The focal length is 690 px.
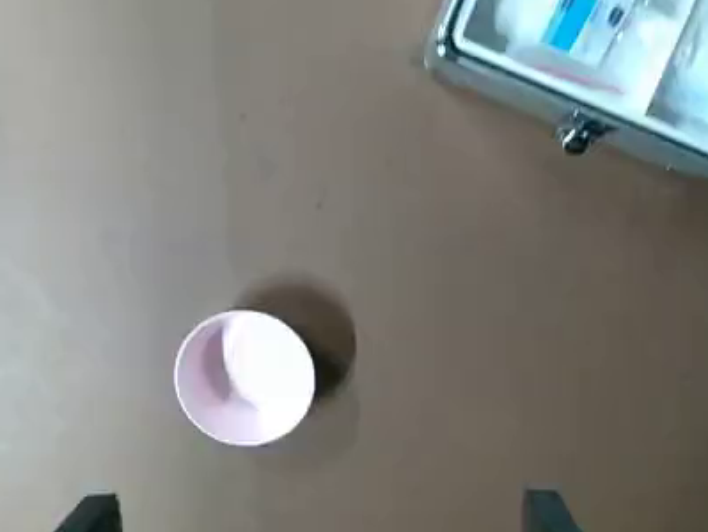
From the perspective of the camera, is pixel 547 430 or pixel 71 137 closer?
pixel 71 137

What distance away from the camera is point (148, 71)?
0.59 m

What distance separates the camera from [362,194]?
603 millimetres

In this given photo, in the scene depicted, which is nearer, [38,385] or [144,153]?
[144,153]

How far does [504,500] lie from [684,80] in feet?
1.33

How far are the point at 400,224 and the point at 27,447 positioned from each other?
16.07 inches

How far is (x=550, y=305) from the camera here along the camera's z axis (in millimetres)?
619

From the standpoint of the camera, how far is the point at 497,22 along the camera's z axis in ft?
1.64

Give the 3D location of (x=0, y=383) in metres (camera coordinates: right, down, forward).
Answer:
(-0.327, 0.109, 0.640)

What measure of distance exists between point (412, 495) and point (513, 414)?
0.12m

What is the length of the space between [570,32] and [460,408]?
341mm

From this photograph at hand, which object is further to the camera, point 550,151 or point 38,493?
point 38,493

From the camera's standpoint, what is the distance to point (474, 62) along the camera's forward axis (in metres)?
0.48

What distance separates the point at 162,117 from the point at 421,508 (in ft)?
1.42

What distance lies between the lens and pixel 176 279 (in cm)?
62.0

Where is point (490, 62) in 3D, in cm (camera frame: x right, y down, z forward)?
(9.6, -14.2, 47.7)

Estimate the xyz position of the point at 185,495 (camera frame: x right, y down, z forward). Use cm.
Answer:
(-16.0, 21.9, 65.8)

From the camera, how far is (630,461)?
0.65 metres

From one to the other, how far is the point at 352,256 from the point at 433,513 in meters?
0.26

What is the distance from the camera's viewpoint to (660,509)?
2.145 ft

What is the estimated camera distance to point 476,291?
618 mm
